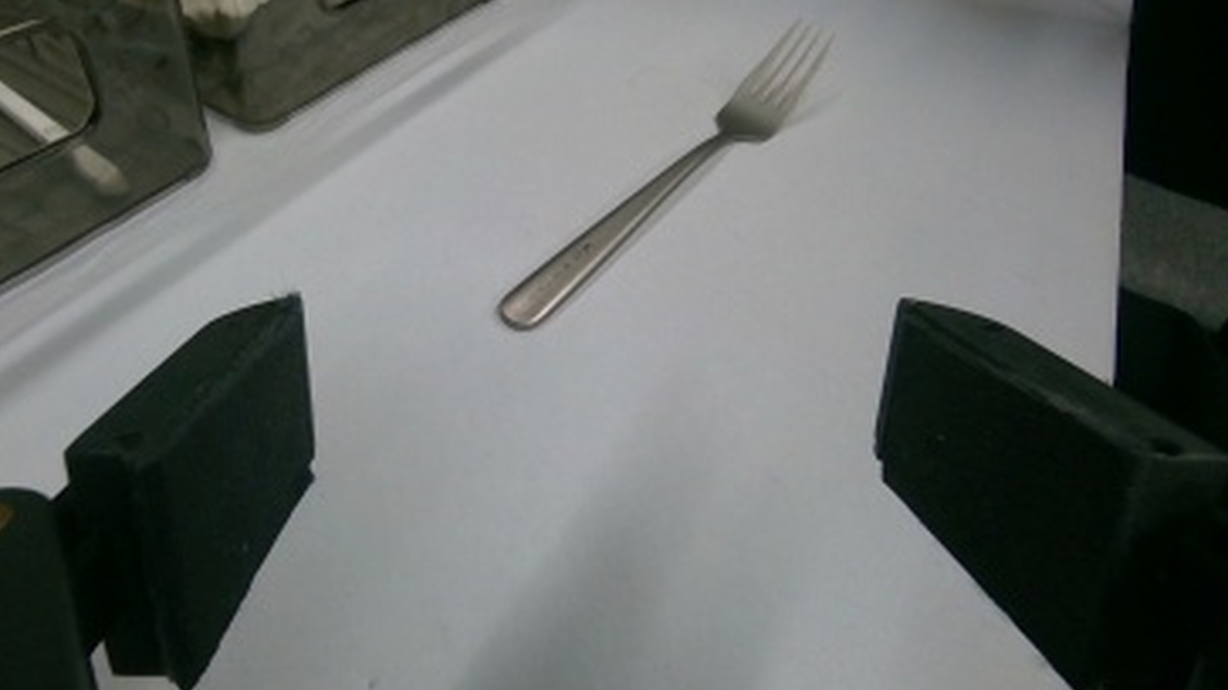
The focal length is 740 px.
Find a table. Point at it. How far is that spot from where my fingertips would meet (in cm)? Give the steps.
Where the fingertips would meet: at (593, 340), depth ≈ 11.4 cm
Table: at (830, 224), depth ≈ 25.2 cm
Ahead = object depth - fingertip depth = 25.2 - 11.4 = 13.8 cm
Right of the fingertips ≈ 9.3 cm
Down from the fingertips ≈ -3.0 cm
Distance = √(ahead² + right² + down²) = √(13.8² + 9.3² + (-3.0)²) = 16.9 cm
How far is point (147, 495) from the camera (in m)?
0.065
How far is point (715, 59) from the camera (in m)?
0.324
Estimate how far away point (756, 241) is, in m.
0.242
